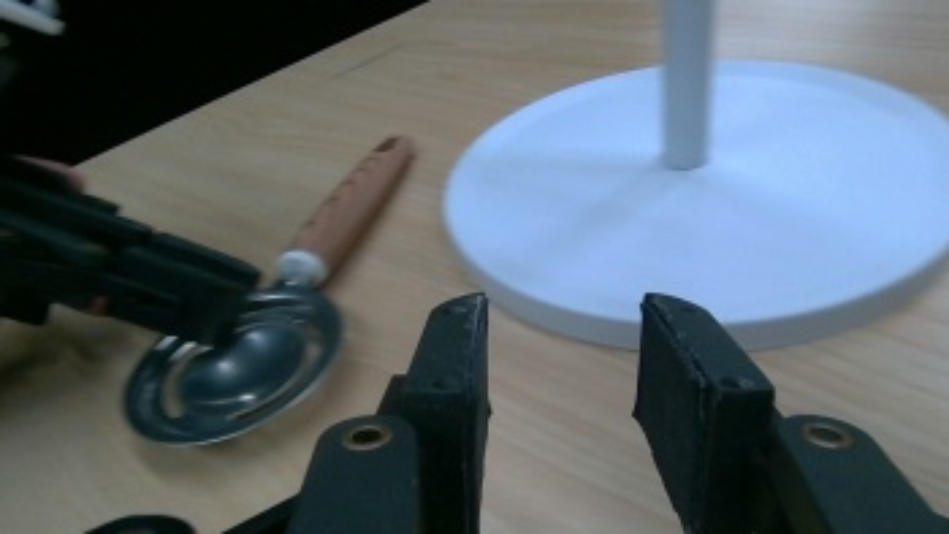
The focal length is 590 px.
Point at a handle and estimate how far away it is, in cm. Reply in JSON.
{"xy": [329, 234], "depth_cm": 24.2}
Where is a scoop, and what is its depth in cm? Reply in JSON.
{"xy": [207, 391], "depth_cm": 18.9}
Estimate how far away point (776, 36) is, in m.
0.359
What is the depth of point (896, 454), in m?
0.146
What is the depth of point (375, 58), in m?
0.460
